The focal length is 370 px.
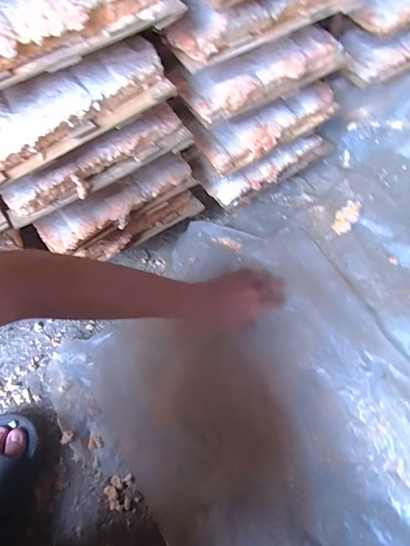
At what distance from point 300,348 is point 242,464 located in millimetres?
170

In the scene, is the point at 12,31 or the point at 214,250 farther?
the point at 214,250

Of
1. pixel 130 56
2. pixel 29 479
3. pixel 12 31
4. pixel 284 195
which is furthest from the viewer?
pixel 284 195

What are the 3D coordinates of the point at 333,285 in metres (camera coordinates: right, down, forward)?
(0.192, 0.019, 0.554)

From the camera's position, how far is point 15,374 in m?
0.578

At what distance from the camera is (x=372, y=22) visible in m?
0.499

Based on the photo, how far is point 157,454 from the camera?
49.0cm

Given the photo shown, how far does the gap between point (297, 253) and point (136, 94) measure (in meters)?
0.325

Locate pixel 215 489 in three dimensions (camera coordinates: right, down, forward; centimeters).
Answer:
(1.4, 26.9, 45.9)

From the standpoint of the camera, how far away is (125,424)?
51.2 centimetres

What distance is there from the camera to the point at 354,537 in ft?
1.466

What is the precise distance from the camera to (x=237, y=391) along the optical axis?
1.652 ft

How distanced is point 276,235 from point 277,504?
369 mm

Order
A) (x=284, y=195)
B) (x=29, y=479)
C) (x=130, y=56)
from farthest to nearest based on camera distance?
(x=284, y=195) → (x=29, y=479) → (x=130, y=56)

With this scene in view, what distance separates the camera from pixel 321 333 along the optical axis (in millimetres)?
524

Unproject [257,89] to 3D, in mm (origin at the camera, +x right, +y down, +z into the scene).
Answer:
(64, -223, 449)

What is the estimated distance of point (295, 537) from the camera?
1.479ft

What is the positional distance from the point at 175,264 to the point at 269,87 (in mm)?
283

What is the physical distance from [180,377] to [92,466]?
0.575 ft

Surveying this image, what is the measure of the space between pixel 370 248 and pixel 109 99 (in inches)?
16.80

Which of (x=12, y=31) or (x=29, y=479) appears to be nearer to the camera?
(x=12, y=31)

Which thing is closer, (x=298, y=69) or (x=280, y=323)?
(x=298, y=69)

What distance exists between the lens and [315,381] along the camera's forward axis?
502 millimetres
